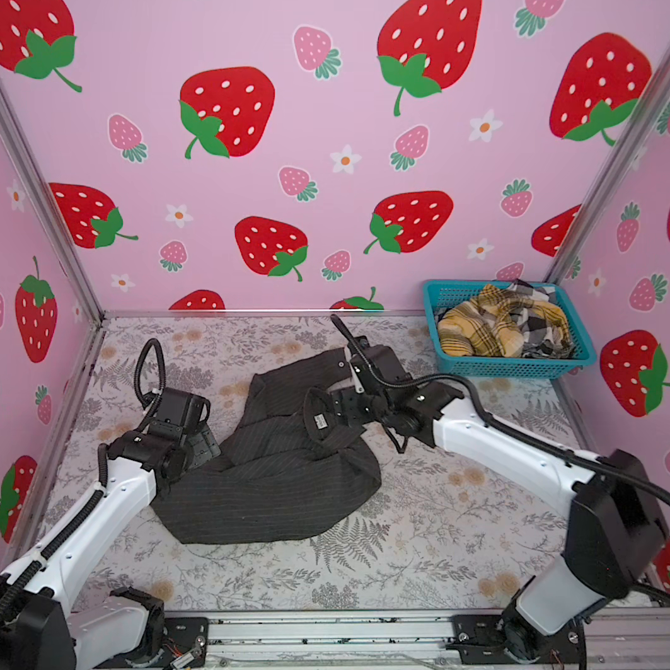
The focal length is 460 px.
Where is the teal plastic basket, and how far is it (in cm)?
(438, 294), 117.6 cm
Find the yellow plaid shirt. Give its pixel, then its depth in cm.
(459, 327), 105.2 cm
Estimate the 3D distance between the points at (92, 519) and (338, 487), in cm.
51.1
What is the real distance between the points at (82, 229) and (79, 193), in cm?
9.4
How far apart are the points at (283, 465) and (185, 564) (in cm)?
25.2
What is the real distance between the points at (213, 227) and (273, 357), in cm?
34.0
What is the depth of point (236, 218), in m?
1.061
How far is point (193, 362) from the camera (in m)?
1.133
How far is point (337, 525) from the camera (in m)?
0.878
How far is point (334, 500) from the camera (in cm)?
87.7
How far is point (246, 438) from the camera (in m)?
0.944
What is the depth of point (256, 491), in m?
0.881
